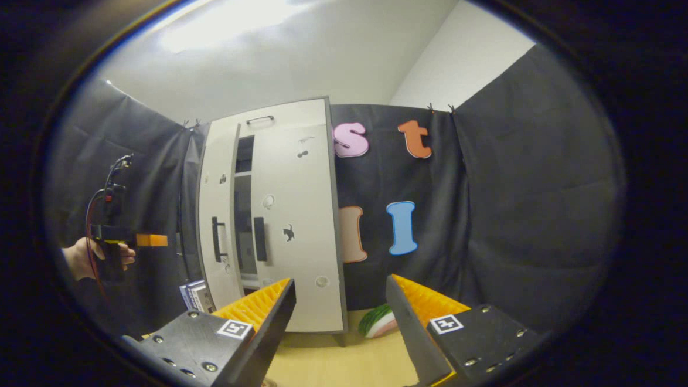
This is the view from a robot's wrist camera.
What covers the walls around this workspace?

Black fabric sheets

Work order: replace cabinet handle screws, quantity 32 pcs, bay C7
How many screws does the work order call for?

The work order calls for 32 screws.

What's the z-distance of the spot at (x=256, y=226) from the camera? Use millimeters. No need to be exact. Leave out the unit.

481

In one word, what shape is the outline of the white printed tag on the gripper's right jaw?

Square

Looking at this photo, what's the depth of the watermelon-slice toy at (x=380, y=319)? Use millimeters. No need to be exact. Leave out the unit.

618

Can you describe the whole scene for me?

A robot gripper with black and orange jaws faces a white cabinet that has dark handles and small dark stickers. Large colourful letters are fixed to the black fabric behind it, and a green, white and red item lies on the pale wooden surface below. On the left, a hand holds another device with an orange tip.

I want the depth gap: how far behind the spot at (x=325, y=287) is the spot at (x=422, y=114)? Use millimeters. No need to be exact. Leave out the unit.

580

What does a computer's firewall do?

Filters network traffic to block unwanted connections

